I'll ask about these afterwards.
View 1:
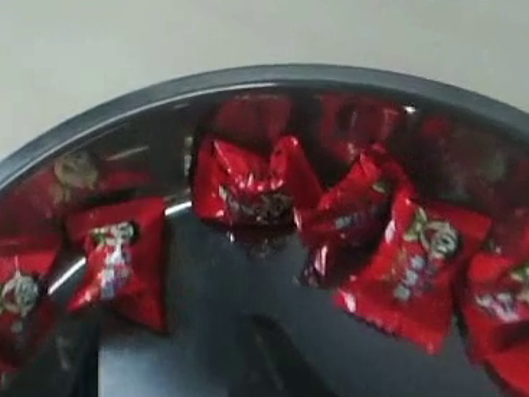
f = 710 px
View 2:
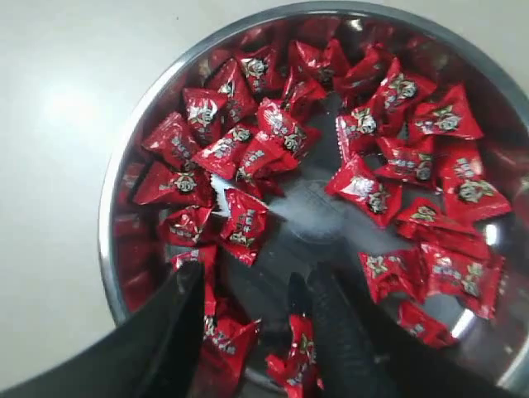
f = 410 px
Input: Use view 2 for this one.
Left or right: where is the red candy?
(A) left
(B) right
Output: B
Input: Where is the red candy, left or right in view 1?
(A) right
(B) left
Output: A
